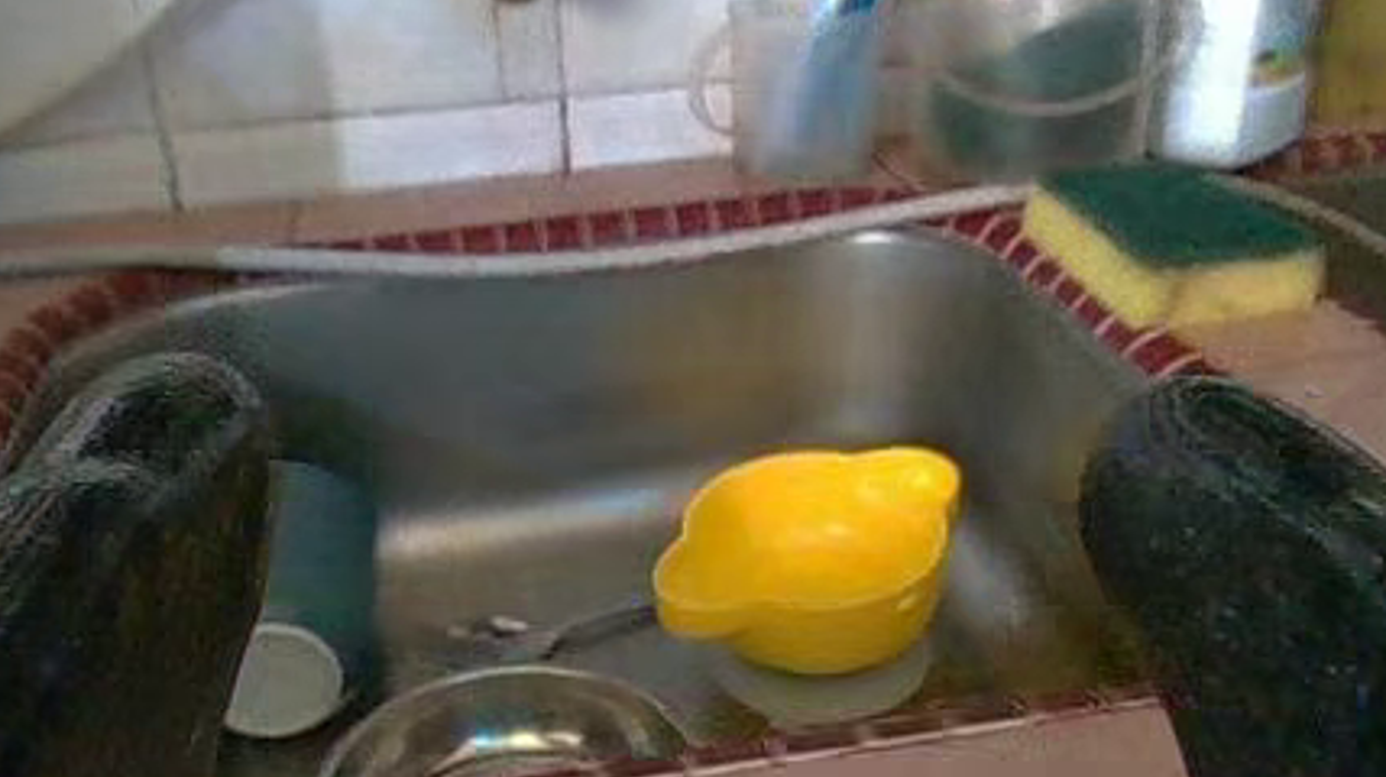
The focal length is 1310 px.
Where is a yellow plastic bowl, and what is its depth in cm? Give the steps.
Location: (807, 564)
Opposite edges: (662, 563), (943, 563)
Size in pixels = 943 - 662 = 281 px
True size ≈ 10.9 cm
Depth = focal length * true size / size in pixels = 1310 * 10.9 / 281 = 50.8 cm
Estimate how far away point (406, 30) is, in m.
0.61
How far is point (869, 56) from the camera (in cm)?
57.9
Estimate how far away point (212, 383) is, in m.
0.09
